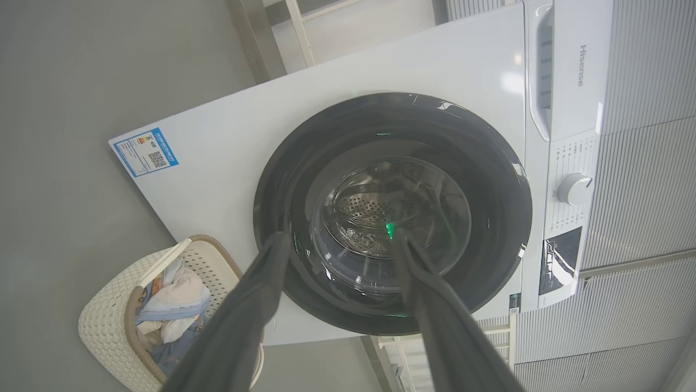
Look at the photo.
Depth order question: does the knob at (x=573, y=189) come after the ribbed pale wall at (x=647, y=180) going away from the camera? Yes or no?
no
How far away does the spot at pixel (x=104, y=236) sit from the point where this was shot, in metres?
Maybe 0.444 metres.
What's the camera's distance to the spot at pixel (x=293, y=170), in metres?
The depth is 0.436 metres.
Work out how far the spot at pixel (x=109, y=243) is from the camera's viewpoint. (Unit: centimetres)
It's about 45.0 centimetres away.
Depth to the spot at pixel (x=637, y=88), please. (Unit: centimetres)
Its depth is about 117.5 centimetres.
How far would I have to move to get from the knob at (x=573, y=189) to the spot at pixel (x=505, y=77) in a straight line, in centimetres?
22.5 centimetres or so.
